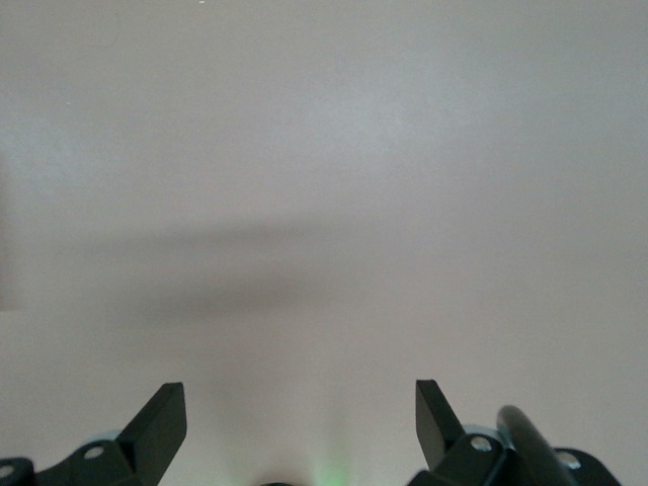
<question>Find the depth of the spot at pixel (572, 184).</question>
<answer>59.8 cm</answer>
<question>How far into the scene is the spot at pixel (71, 97), counting from the camera?</question>
<answer>56.1 cm</answer>
<question>Estimate depth: the spot at pixel (442, 149).</question>
<answer>58.5 cm</answer>
<question>Need depth of the spot at pixel (390, 344) from the camera.</question>
<answer>64.4 cm</answer>
<question>What depth would a depth sensor at the camera report for the spot at pixel (38, 113)?</question>
<answer>56.4 cm</answer>
